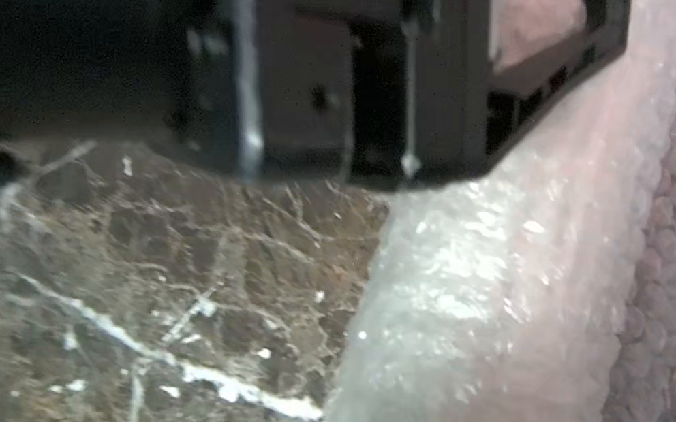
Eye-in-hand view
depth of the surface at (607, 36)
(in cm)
The depth is 10.3 cm.
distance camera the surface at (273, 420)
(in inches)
About 7.2 in from the camera.
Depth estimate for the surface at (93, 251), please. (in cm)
About 24.2 cm.
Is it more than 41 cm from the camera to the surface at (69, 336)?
no
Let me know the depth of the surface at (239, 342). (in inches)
About 7.8 in.
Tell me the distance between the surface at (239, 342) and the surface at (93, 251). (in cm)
Straight line: 8.9 cm.
